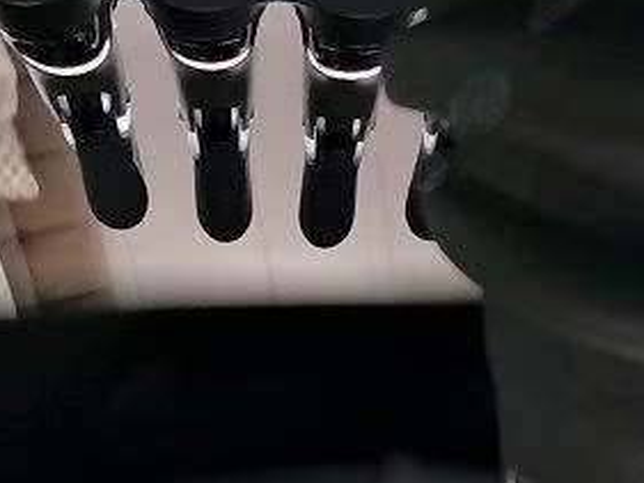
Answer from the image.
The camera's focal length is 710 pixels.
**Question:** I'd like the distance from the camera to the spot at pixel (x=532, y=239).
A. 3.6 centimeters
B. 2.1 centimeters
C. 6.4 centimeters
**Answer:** C. 6.4 centimeters

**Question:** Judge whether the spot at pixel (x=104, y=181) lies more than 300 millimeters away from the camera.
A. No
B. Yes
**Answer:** A. No

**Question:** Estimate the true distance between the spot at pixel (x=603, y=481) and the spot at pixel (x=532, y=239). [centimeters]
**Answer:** 2.3 centimeters

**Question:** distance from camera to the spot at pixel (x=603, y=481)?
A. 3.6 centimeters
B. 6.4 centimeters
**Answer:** B. 6.4 centimeters

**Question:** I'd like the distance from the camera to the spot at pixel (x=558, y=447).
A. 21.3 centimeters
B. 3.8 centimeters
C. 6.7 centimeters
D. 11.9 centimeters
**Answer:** C. 6.7 centimeters

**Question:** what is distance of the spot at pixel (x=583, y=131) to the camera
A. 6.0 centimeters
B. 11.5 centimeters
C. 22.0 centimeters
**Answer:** A. 6.0 centimeters

